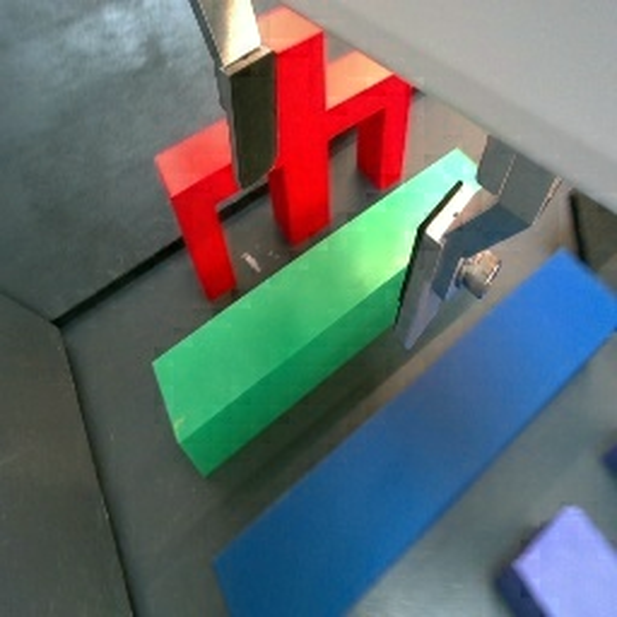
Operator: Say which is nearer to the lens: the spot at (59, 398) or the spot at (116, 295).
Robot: the spot at (59, 398)
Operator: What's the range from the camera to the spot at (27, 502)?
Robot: 16.3 centimeters
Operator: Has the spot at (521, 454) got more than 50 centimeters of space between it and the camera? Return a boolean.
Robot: false
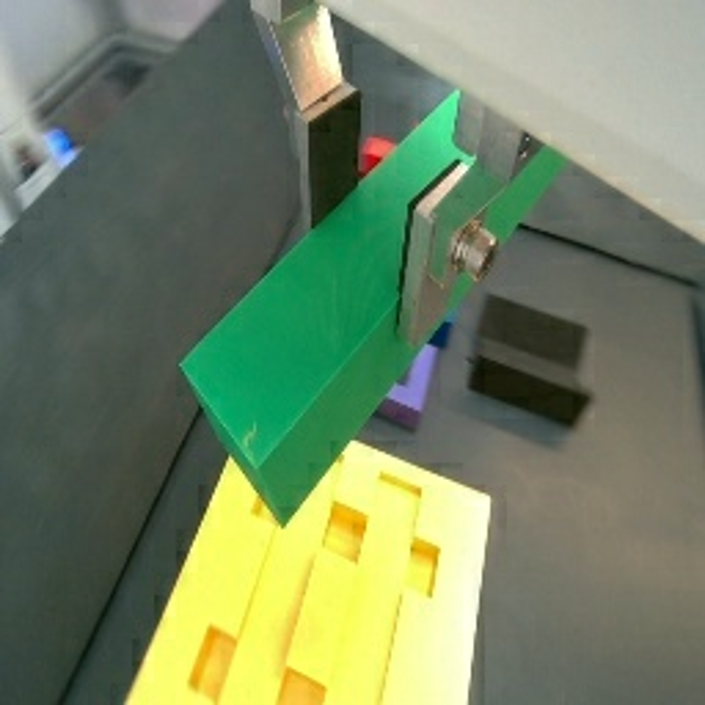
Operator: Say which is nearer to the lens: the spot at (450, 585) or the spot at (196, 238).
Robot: the spot at (450, 585)
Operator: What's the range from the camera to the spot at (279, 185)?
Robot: 59.8 centimeters
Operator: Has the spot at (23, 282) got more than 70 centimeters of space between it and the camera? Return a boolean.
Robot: false
